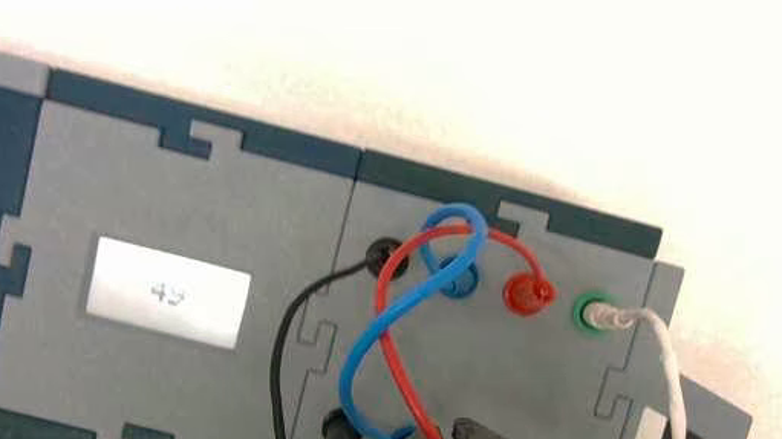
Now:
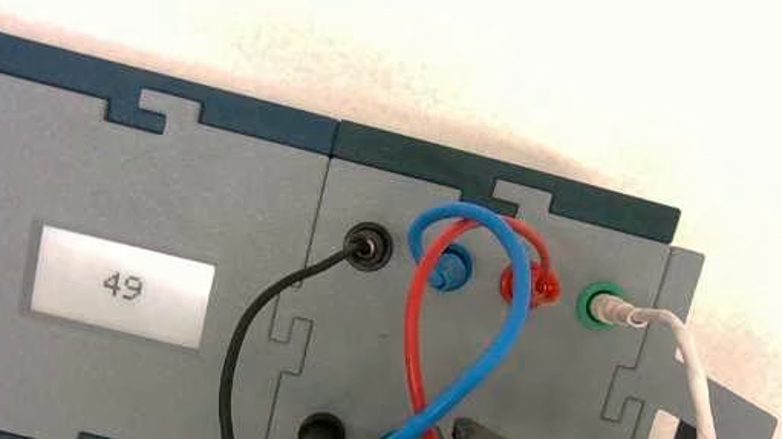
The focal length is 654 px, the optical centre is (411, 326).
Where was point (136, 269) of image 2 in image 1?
[182, 278]
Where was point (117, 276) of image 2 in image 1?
[163, 283]
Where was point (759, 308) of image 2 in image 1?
[741, 324]
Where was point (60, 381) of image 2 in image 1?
[109, 377]
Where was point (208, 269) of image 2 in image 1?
[245, 278]
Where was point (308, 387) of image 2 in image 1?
[331, 384]
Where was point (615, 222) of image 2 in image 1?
[605, 239]
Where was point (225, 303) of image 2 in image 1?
[261, 308]
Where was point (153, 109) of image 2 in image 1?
[202, 138]
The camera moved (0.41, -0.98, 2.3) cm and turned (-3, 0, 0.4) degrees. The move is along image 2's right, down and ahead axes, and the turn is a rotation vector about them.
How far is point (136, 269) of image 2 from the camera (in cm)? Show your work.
In image 1: (182, 278)
Lens distortion: small
Without the rotation = (182, 278) rotated by (3, 0, -0.4) degrees = (180, 245)
Parallax in x = 180 - 136 = 44 px
Pixels from centre = 180 - 411 = -231 px
Depth = (focal length × move right - pixels from centre × move ahead) / parallax = (654 × 0.41 - (-231) × 2.3) / 44 = (268.14 - (-531.3)) / 44 = 799.44 / 44 = 18.2 cm
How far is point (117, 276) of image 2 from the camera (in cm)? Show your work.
In image 1: (163, 283)
Lens distortion: small
Without the rotation = (163, 283) rotated by (3, 0, -0.4) degrees = (161, 250)
Parallax in x = 161 - 117 = 44 px
Pixels from centre = 161 - 411 = -250 px
Depth = (focal length × move right - pixels from centre × move ahead) / parallax = (654 × 0.41 - (-250) × 2.3) / 44 = (268.14 - (-575)) / 44 = 843.14 / 44 = 19.2 cm
